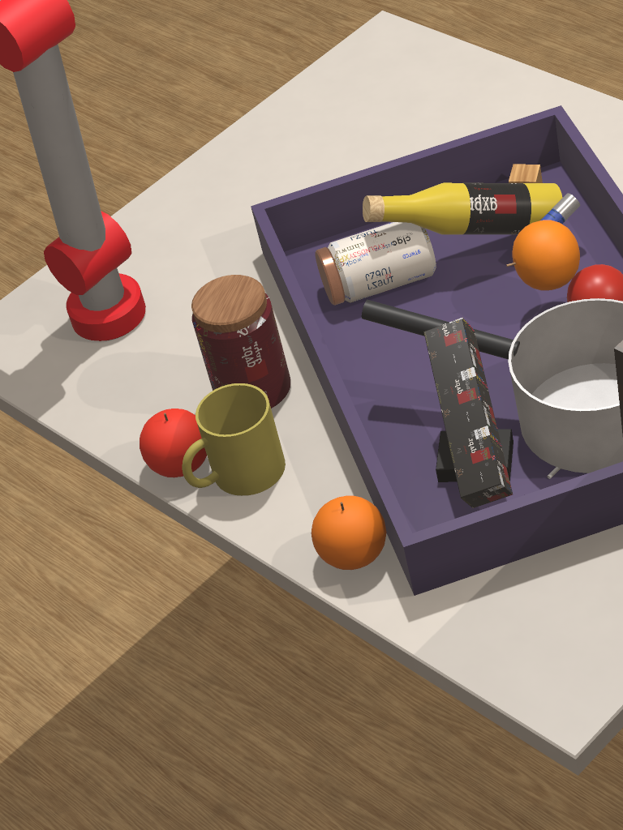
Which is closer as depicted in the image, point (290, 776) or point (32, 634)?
point (290, 776)

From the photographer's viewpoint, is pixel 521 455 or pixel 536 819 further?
pixel 536 819

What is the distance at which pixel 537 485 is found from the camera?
208.2 centimetres

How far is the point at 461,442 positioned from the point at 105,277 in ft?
1.75

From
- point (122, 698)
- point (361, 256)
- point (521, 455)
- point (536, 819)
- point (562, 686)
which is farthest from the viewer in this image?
point (122, 698)

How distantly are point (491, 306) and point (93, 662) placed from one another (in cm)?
108.3

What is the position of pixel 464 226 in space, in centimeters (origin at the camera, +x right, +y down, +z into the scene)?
(17.6, -21.7, 228.6)

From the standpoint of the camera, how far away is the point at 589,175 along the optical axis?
7.693 ft

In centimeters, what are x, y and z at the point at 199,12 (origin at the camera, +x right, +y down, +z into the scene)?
(-24.4, -88.2, 434.3)

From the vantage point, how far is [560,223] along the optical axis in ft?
7.52

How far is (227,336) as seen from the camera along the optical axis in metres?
2.15

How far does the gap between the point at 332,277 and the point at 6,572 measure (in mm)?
1167

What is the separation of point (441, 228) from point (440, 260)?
0.09 m

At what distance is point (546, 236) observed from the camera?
2.17 meters

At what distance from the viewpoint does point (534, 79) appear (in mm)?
2597

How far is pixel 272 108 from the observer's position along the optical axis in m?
2.65

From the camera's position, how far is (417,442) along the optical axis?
7.081 ft
